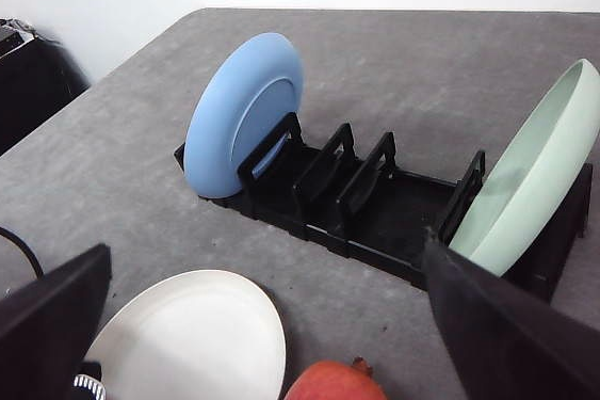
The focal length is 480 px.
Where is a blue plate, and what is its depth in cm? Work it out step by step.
Location: (255, 88)
Endpoints: (190, 184), (290, 44)
Size in pixels = √((290 - 190)² + (184 - 44)²) = 172 px
Actual size ≈ 18.3 cm
Distance = focal length · actual size / size in pixels = 480 · 18.3 / 172 = 51.1 cm
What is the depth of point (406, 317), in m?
0.415
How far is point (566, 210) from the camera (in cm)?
36.2
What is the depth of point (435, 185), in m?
0.501
